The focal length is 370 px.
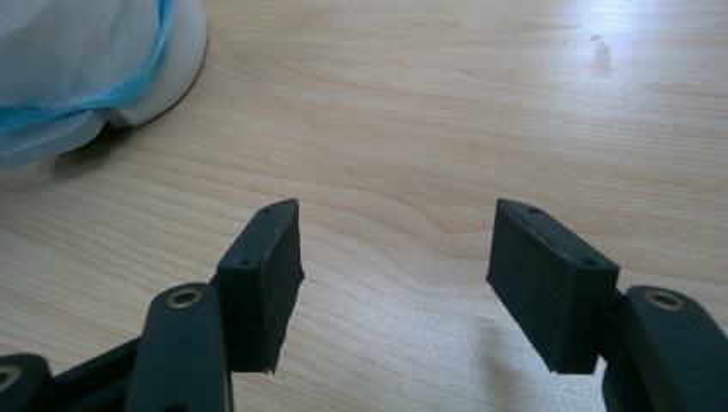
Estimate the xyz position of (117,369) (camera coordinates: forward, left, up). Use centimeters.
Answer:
(6.3, 4.2, -2.8)

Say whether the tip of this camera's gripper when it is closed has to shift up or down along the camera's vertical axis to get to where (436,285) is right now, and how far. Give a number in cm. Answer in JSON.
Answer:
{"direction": "down", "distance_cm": 2.5}

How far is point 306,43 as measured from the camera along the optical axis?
0.28 meters

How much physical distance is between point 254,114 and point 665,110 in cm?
22.1

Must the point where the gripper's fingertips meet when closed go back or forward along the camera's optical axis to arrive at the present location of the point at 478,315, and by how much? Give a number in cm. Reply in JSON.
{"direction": "forward", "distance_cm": 2.4}

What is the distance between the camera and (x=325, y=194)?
18.7cm

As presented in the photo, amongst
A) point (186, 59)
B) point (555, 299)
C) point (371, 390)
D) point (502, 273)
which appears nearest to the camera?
point (555, 299)

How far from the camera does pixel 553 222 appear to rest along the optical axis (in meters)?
0.09

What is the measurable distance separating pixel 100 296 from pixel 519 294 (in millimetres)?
186

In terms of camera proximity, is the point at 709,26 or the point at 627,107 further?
the point at 709,26

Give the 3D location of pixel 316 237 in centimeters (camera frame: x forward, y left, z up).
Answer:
(17.2, 2.1, -1.5)

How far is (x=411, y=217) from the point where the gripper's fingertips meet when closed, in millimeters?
57

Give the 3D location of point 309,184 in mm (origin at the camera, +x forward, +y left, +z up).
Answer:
(193, 28, 11)

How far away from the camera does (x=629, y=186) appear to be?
15.4cm

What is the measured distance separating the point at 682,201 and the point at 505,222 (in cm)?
10.2

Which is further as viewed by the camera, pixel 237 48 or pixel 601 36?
pixel 237 48

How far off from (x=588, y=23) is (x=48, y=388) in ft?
0.92

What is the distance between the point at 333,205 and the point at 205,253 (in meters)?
0.07

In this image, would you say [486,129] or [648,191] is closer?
[648,191]

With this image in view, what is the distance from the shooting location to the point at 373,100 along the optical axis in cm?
22.2

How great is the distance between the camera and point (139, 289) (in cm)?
17.4

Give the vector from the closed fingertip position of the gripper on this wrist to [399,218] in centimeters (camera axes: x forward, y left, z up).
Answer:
(5.6, -0.7, 0.1)

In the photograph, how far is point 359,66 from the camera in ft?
0.81

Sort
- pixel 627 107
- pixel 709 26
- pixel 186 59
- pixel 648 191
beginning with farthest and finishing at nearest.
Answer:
pixel 186 59 > pixel 709 26 > pixel 627 107 > pixel 648 191

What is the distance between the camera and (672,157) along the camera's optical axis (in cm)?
15.7

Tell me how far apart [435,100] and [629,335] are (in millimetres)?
168

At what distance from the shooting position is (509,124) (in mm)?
188
